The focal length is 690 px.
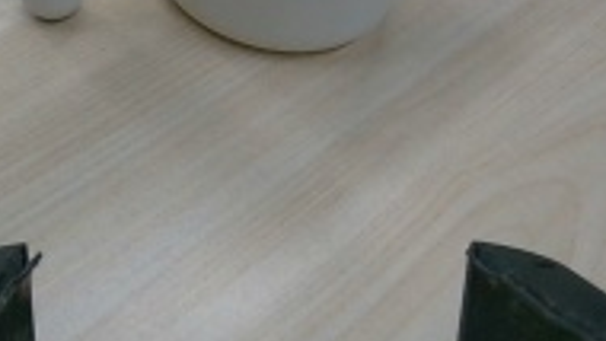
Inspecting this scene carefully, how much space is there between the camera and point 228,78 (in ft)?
0.605

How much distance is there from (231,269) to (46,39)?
82mm

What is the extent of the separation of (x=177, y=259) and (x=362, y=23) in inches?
3.41

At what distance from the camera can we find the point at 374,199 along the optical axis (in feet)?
0.558

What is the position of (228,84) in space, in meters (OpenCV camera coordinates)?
(-0.020, -0.022, 0.183)

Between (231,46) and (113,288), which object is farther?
(231,46)

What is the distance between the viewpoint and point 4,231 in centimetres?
14.0

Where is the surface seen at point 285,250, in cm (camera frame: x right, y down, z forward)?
(-0.4, 1.8, 15.5)

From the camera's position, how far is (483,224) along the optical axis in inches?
6.83

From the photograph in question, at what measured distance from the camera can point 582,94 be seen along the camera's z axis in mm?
214

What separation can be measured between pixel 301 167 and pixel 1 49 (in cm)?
8.2

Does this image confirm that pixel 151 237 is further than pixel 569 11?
No

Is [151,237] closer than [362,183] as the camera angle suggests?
Yes

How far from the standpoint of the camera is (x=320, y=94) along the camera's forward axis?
0.189 meters

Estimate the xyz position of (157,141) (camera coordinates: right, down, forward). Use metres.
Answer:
(-0.035, -0.007, 0.165)

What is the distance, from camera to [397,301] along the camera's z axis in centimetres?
15.4

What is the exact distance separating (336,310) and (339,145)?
47 mm

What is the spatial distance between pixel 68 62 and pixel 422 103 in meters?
0.094

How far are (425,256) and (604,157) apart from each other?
66 millimetres

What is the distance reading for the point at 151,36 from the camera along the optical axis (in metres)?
0.188

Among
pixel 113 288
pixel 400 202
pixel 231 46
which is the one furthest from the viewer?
pixel 231 46

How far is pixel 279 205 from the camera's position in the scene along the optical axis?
16.2cm

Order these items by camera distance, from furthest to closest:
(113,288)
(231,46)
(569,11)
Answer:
1. (569,11)
2. (231,46)
3. (113,288)
